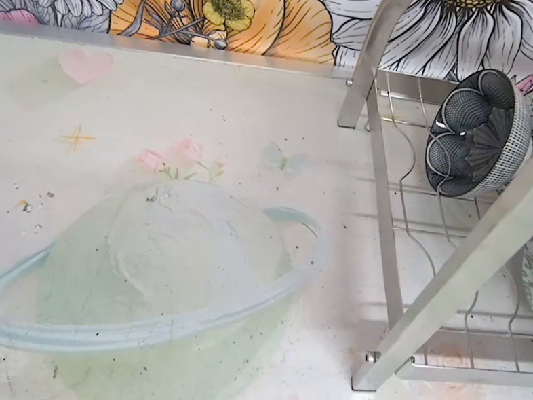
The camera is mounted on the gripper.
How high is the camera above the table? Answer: About 358mm.
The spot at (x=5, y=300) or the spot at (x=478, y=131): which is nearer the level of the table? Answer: The spot at (x=5, y=300).
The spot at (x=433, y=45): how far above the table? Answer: About 32mm.
